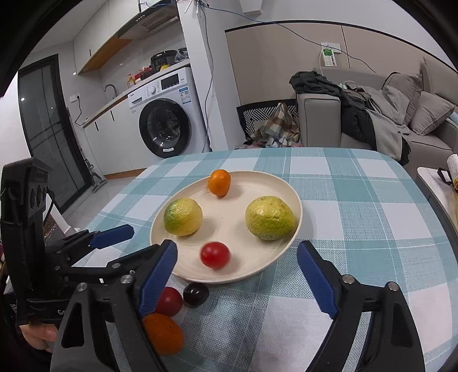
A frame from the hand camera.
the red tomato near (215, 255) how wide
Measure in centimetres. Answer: 3.1 cm
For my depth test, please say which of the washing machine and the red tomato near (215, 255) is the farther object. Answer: the washing machine
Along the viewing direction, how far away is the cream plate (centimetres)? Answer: 24.3 cm
